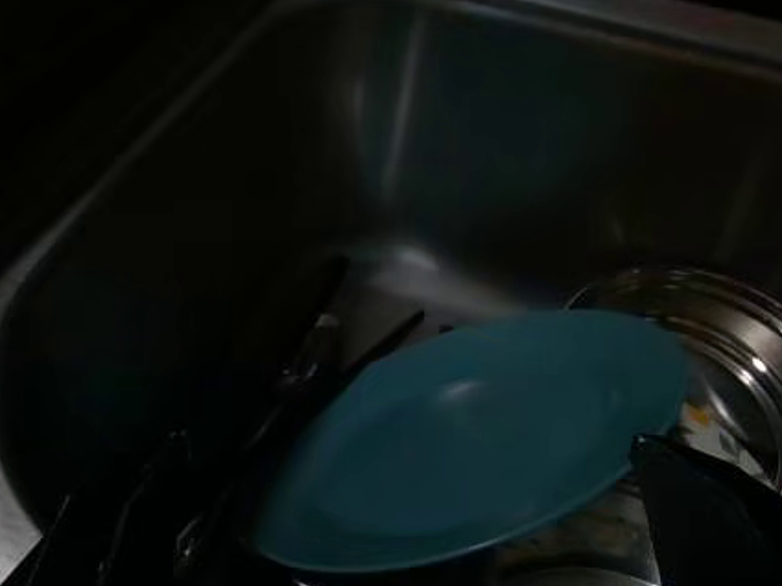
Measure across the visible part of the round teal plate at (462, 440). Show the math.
Actual size ≈ 20.5 cm
Endpoints: (264, 507), (684, 367)
Size in pixels = √((684 − 264)² + (507 − 367)²) = 443 px
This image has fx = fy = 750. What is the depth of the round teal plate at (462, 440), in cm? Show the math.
Distance = focal length × actual size ÷ size in pixels = 750 × 20.5 ÷ 443 = 34.7 cm
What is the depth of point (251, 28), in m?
0.335
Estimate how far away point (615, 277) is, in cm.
45.6
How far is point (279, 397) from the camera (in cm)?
42.2
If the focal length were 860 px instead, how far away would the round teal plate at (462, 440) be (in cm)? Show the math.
Distance = focal length × actual size ÷ size in pixels = 860 × 20.5 ÷ 443 = 39.8 cm
